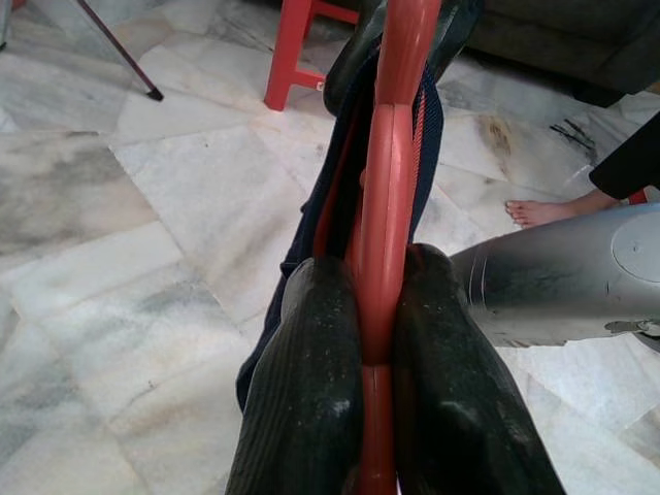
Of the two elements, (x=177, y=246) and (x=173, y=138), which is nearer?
(x=177, y=246)

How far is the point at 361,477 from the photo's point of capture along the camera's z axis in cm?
6.7

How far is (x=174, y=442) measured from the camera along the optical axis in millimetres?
723

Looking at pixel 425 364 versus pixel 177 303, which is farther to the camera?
pixel 177 303

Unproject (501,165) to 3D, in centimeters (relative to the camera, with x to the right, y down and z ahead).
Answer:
(57.7, -28.7, 144.8)

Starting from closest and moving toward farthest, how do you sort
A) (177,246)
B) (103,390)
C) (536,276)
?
(536,276) → (103,390) → (177,246)

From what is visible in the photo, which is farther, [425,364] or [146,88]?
[146,88]

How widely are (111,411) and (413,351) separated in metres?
0.823

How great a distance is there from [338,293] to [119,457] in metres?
0.804

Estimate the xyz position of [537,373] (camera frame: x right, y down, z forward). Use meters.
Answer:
(0.490, 0.306, 1.008)

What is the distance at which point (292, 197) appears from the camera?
40.33 inches

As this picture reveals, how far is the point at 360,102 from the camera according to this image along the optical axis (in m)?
0.114

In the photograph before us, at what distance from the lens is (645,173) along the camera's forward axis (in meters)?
1.069

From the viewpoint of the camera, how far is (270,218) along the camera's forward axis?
3.230 feet

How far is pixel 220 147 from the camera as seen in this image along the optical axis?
3.432 ft

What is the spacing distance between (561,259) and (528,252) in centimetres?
2.6

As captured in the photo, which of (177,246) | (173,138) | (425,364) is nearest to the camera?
(425,364)

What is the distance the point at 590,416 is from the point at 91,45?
1.584m

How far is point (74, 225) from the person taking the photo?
0.873m

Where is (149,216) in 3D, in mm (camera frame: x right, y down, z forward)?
(-414, -70, 918)

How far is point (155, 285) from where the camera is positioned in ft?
2.784

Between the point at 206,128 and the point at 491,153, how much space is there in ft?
3.177

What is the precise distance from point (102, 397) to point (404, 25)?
0.843 meters
